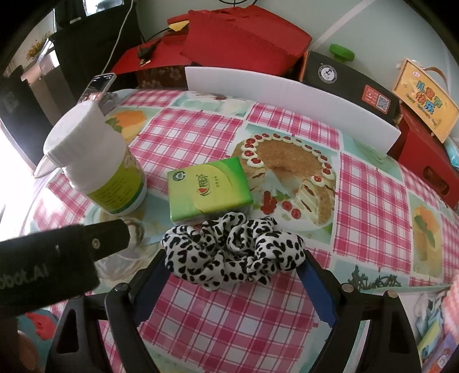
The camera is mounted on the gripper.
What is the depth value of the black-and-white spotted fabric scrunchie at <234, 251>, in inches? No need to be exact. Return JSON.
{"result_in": 4}
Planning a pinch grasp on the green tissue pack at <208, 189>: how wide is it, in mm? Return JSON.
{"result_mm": 63}
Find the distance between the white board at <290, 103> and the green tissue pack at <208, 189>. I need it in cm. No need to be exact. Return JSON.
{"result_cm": 22}
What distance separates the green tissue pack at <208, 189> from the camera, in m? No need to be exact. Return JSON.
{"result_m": 0.13}
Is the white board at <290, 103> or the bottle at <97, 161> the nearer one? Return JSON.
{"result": "bottle"}
